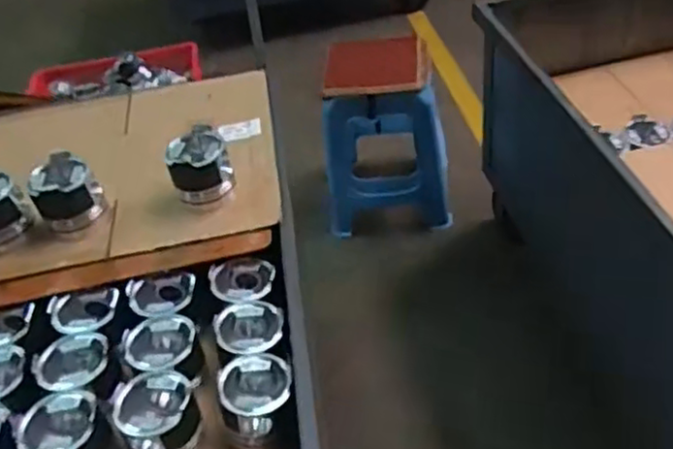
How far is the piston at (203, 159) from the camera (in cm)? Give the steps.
Edge pixels: (192, 127), (220, 198)
Actual span ≈ 12.7 cm
Span in pixels = √((220 − 192)² + (198 − 127)²) = 76 px
Focal length ≈ 690 px
Depth = focal length × actual span / span in pixels = 690 × 12.7 / 76 = 115.3 cm
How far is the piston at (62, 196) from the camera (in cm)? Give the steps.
Edge pixels: (48, 156), (92, 223)
Actual span ≈ 13.1 cm
Span in pixels = √((92 − 48)² + (223 − 156)²) = 80 px
Depth = focal length × actual span / span in pixels = 690 × 13.1 / 80 = 113.0 cm
